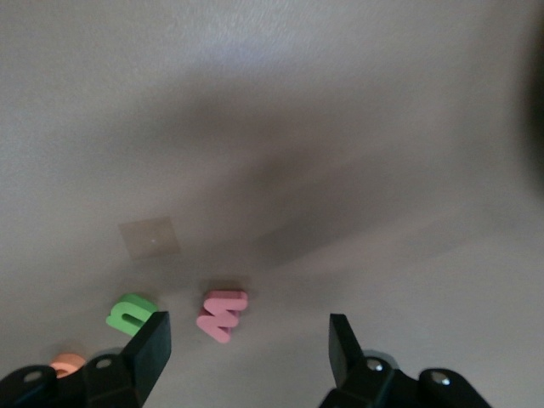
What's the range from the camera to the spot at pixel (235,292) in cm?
19.9 cm
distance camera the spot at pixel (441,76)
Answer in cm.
15.6 cm
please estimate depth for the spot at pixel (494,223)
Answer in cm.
18.6 cm
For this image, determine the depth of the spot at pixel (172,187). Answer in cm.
17.4 cm
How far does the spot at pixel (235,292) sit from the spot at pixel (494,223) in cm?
15.5 cm
